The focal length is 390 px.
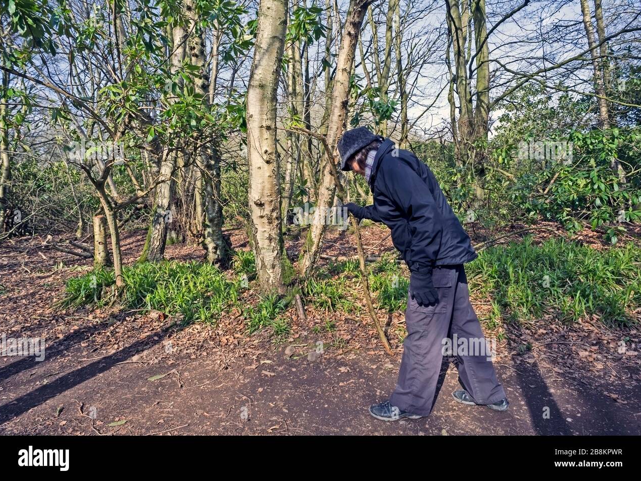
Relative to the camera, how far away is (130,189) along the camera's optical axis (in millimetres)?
11151

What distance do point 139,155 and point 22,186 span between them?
4.15 metres

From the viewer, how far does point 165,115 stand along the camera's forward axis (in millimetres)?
4385

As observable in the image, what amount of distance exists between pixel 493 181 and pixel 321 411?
17.6ft

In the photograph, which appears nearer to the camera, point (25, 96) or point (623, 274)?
point (25, 96)

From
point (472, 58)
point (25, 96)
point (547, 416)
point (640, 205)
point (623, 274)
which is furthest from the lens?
point (472, 58)

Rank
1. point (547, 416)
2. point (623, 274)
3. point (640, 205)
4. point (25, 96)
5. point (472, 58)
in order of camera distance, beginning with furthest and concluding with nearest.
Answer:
1. point (472, 58)
2. point (640, 205)
3. point (623, 274)
4. point (25, 96)
5. point (547, 416)

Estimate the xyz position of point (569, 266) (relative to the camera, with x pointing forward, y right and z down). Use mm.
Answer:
(5038, 3195, 330)

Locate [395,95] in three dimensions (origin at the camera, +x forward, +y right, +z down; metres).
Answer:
(9.39, 1.80, -3.47)

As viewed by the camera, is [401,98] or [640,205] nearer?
[640,205]

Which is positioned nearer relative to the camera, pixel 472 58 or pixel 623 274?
pixel 623 274

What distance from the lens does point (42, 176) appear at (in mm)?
9267

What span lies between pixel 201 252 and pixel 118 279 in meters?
3.42

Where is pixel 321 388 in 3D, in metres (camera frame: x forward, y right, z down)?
(3.30, 0.01, 1.24)

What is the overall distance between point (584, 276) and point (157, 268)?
5.81 metres

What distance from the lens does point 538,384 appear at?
3.25 m

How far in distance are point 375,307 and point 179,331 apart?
2319 millimetres

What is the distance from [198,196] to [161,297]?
345 centimetres

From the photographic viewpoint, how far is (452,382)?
328cm

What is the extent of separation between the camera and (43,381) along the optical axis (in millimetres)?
3587

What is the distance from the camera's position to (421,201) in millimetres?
2415

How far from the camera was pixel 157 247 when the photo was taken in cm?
677

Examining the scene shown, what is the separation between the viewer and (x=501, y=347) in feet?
12.9
